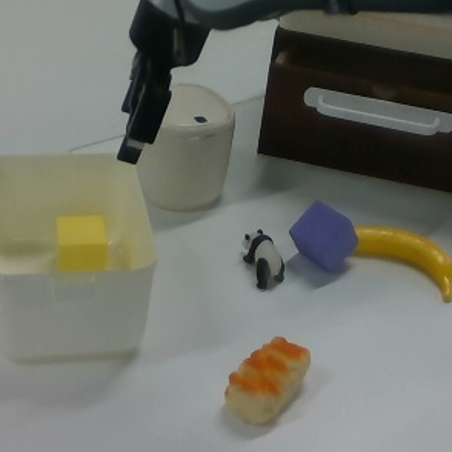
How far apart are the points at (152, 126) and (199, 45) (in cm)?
9.1
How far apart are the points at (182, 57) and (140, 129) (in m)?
0.081
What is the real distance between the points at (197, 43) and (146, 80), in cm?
6.1
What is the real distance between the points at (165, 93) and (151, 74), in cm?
3.0
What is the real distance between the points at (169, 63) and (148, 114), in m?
0.054
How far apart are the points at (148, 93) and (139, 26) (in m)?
0.067
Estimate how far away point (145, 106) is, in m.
0.898
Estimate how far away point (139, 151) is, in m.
0.955
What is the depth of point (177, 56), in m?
0.902
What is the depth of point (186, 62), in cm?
91.3
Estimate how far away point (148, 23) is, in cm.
89.1
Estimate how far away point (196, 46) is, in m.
0.906
